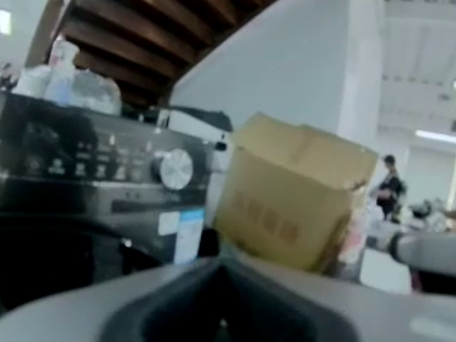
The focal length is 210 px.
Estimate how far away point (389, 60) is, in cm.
251.1
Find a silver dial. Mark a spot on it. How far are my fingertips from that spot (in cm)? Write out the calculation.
Where the fingertips would meet: pixel (233, 251), depth ≈ 11.0 cm
Silver dial: pixel (177, 166), depth ≈ 33.2 cm
Forward = object depth − fingertip depth = 33.2 − 11.0 = 22.2 cm
Right of the fingertips ≈ -7.3 cm
Down from the fingertips ≈ -3.3 cm
Distance = √(forward² + right² + down²) = √(22.2² + (-7.3)² + (-3.3)²) = 23.6 cm
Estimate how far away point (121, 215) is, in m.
0.284
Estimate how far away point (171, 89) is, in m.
2.299
